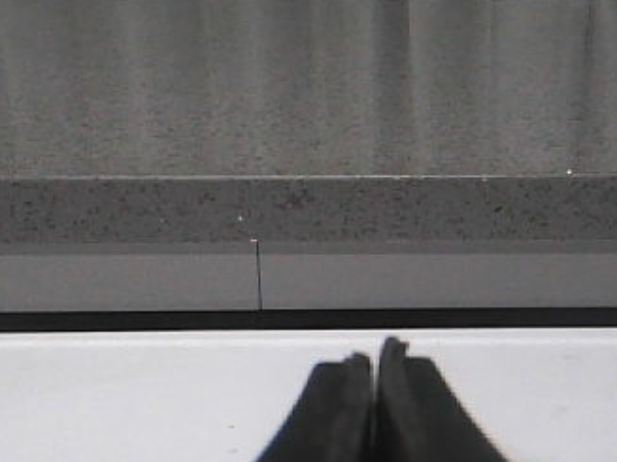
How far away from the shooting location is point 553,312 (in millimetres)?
545

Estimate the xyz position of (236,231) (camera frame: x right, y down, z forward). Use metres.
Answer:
(-0.040, 0.000, 0.520)

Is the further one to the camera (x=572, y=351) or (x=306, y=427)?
(x=572, y=351)

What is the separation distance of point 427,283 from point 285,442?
44.9cm

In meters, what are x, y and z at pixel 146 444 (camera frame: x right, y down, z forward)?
(-0.076, 0.101, 0.448)

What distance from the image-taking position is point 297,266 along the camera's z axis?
1.775 ft

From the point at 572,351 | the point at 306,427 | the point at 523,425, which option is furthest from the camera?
the point at 572,351

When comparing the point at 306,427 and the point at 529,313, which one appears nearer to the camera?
the point at 306,427

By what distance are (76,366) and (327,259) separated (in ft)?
0.490

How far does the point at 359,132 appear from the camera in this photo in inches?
22.87

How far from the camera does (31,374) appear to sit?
51.2cm

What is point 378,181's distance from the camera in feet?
1.651

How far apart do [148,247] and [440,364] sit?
0.179 meters

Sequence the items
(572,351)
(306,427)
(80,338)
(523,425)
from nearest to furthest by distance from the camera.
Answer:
(306,427) → (523,425) → (572,351) → (80,338)

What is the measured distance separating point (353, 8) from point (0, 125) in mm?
524

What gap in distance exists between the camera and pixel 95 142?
57.7 cm

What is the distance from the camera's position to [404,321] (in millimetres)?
554

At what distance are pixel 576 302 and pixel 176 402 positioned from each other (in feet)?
0.781

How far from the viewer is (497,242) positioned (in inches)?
20.81

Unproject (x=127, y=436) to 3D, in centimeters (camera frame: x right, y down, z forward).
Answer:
(-8.6, 9.8, 45.5)

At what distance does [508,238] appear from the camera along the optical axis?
51.1cm

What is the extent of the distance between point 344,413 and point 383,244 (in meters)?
0.425
